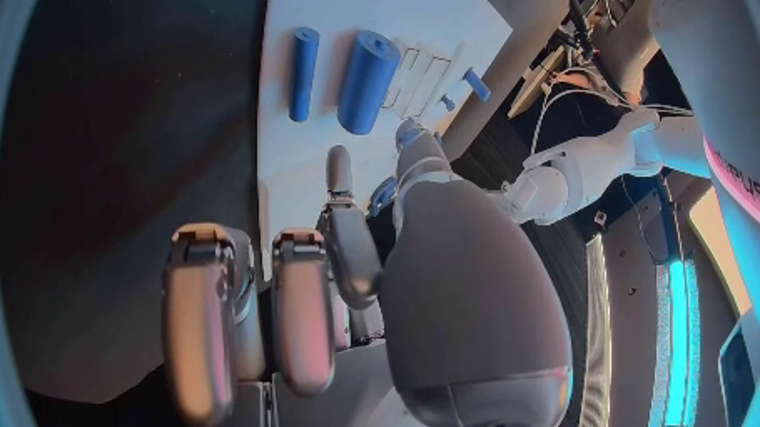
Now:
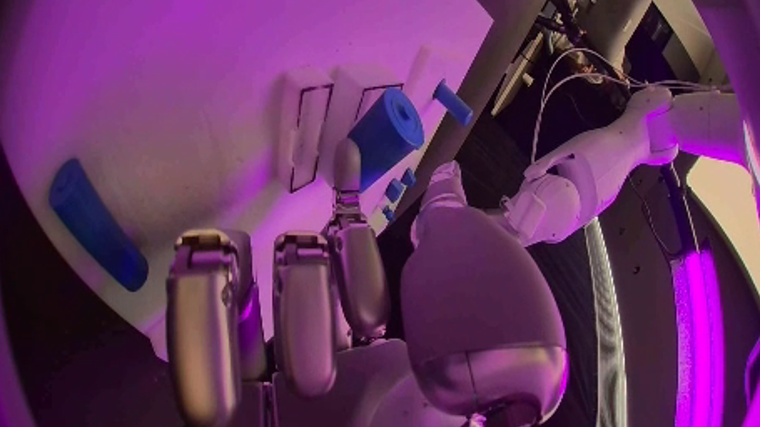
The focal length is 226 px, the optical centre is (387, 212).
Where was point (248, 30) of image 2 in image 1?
[388, 12]
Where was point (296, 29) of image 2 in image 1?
[406, 18]
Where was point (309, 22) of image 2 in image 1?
[412, 16]
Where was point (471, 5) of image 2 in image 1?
[496, 19]
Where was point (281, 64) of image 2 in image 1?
[395, 33]
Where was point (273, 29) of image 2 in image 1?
[397, 15]
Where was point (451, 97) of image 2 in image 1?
[477, 80]
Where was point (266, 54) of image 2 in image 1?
[391, 26]
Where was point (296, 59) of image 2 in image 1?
[401, 33]
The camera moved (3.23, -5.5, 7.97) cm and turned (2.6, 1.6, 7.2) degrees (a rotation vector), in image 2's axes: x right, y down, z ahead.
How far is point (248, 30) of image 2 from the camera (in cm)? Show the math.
In image 1: (388, 12)
Lens distortion: too large to triangulate
Estimated depth ≈ 6.1 cm
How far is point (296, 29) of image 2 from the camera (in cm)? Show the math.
In image 1: (406, 18)
Lens distortion: too large to triangulate
Estimated depth ≈ 7.6 cm
